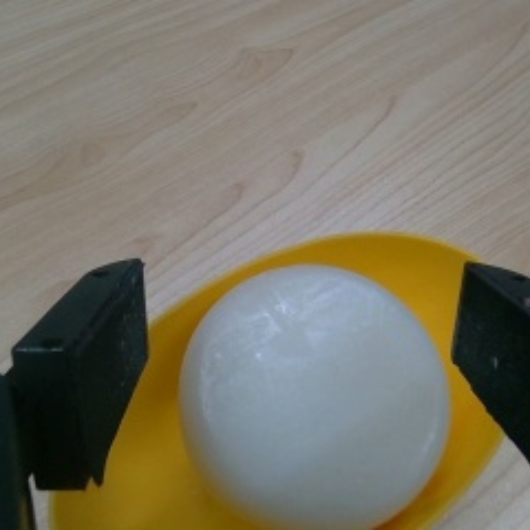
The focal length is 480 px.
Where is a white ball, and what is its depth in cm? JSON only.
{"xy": [314, 394], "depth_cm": 10.6}
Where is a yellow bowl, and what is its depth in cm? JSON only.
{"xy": [151, 495], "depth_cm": 12.4}
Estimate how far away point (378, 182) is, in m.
0.220
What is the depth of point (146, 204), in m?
0.213
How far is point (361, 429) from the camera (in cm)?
10.3
